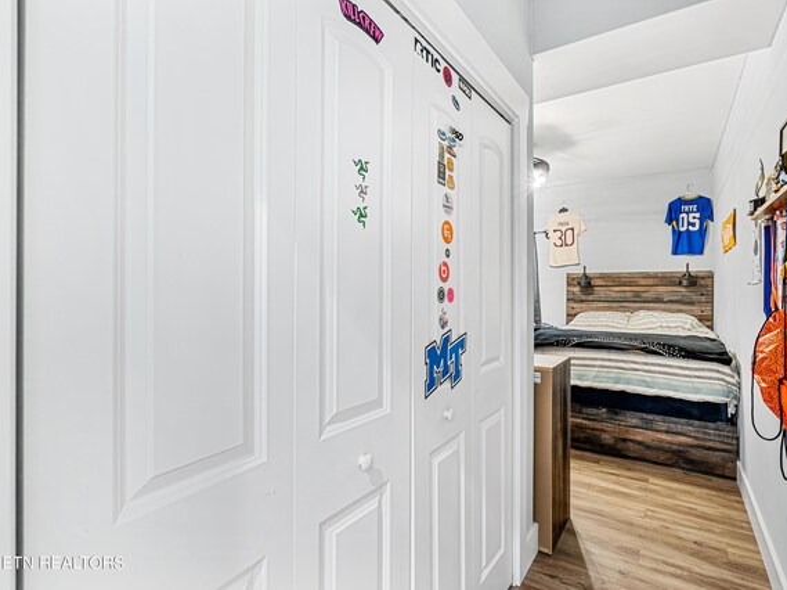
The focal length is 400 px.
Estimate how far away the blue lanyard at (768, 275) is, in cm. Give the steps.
Endpoints: (767, 223), (766, 316)
True span ≈ 38.7 cm
Span in pixels = √((767 − 766)² + (316 − 223)²) = 93 px
Depth = focal length × true span ÷ span in pixels = 400 × 38.7 ÷ 93 = 166.5 cm
